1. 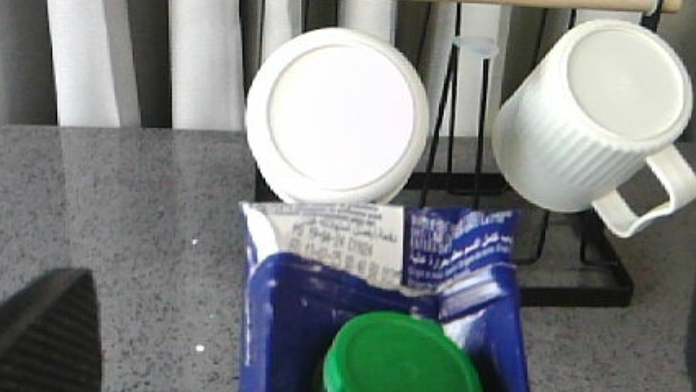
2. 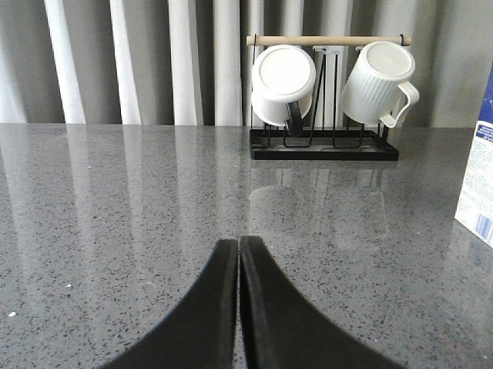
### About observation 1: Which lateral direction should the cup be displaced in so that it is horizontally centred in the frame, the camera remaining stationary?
left

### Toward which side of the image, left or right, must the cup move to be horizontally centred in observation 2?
left

